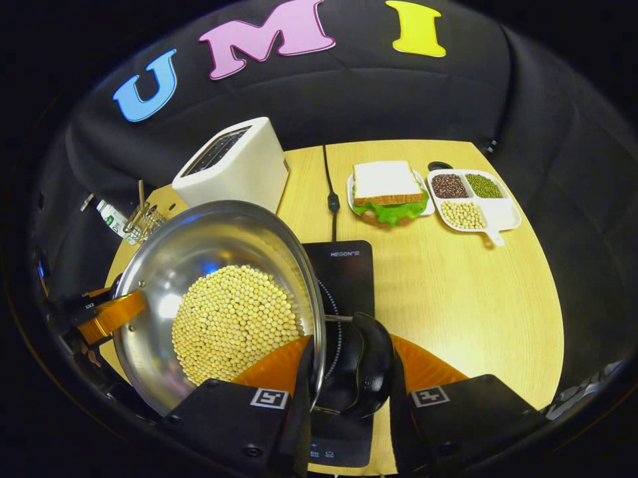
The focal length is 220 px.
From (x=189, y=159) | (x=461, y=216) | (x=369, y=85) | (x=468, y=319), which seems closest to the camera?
(x=468, y=319)

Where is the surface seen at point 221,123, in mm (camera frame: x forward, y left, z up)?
(547, 329, 422)

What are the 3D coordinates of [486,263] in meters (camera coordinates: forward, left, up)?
(0.226, -0.226, -0.037)

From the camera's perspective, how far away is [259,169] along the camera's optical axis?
32.7 cm

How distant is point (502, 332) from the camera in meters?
0.16

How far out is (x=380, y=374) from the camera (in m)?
0.08

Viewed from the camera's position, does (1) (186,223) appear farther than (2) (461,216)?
No

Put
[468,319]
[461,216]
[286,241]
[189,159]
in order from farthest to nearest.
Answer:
[189,159] > [461,216] > [468,319] > [286,241]

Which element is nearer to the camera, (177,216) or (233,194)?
(177,216)

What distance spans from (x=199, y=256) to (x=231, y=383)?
19.5 cm

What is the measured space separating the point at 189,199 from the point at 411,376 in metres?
0.35

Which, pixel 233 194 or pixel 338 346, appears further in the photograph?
pixel 233 194

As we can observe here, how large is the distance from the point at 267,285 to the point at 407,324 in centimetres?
16.3

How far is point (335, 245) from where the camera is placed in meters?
0.26

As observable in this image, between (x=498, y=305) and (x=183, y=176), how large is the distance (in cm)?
48.9

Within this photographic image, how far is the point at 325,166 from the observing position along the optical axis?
0.44m

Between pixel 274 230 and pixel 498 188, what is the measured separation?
1.241 ft

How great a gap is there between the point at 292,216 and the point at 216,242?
0.604 ft

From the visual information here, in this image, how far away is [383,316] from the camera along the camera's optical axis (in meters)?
0.23

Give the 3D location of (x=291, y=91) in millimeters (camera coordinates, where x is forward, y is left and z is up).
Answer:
(459, 94, 465)

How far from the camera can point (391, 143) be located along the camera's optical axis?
0.46 m

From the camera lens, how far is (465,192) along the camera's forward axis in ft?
0.96

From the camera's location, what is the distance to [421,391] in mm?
54
